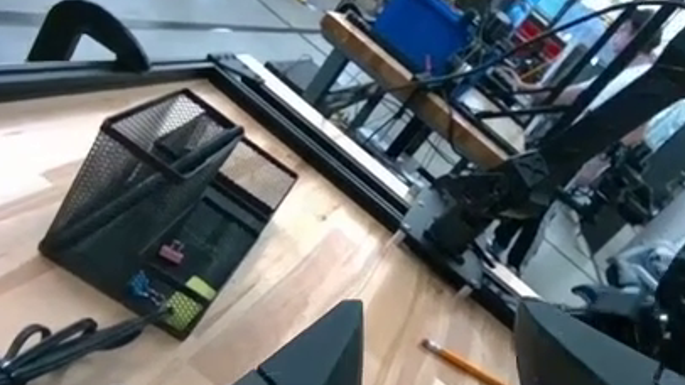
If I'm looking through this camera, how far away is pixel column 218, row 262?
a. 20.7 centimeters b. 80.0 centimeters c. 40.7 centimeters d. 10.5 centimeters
c
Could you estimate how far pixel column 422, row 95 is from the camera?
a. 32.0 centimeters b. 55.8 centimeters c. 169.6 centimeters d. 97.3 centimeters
c
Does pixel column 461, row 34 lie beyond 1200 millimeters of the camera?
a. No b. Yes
b
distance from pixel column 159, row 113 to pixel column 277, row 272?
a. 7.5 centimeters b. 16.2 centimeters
b
